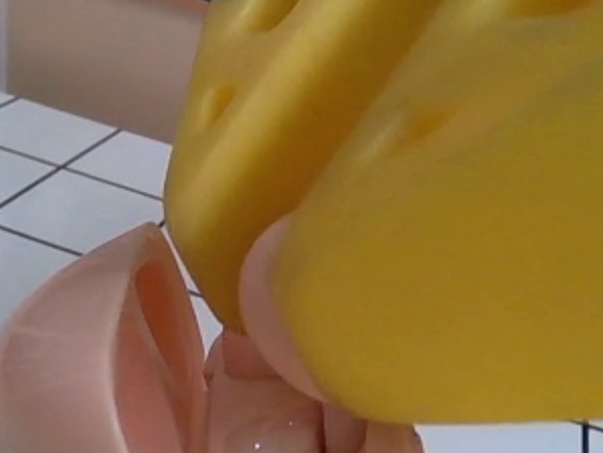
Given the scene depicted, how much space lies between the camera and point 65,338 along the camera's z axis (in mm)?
66

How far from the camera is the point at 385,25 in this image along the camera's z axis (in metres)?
0.077

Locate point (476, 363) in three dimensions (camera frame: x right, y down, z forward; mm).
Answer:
(12, 9, 53)

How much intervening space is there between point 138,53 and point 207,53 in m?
0.677

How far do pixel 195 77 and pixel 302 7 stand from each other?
0.050 feet

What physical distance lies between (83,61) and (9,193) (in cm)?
22.8

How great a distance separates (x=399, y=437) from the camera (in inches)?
2.75

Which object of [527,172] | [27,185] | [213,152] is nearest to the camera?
[527,172]

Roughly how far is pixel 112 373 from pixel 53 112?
0.674m

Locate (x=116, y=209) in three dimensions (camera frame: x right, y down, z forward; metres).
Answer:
(-0.132, -0.012, 0.574)

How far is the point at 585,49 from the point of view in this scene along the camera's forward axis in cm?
4.4

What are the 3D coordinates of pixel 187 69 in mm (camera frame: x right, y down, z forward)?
(-102, -139, 727)

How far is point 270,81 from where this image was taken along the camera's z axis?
0.072 metres

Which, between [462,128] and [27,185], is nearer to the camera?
[462,128]

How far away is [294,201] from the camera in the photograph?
0.075 metres

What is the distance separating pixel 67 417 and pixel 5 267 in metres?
0.453

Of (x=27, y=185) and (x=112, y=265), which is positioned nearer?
(x=112, y=265)

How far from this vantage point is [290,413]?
0.075 meters

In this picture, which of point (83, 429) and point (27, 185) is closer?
point (83, 429)

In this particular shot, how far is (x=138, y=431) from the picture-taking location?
0.216 feet

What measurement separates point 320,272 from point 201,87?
3.4 centimetres

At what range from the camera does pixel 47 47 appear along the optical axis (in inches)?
29.88

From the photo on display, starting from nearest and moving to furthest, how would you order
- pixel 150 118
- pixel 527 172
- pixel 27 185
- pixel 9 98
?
pixel 527 172
pixel 27 185
pixel 9 98
pixel 150 118
